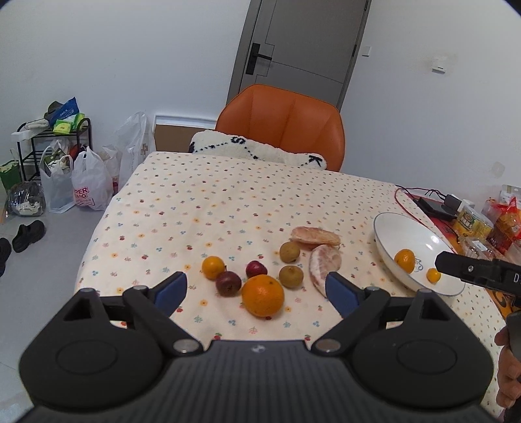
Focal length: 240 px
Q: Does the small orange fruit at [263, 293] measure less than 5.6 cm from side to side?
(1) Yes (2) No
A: 1
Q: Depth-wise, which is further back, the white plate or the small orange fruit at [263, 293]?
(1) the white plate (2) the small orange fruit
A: 1
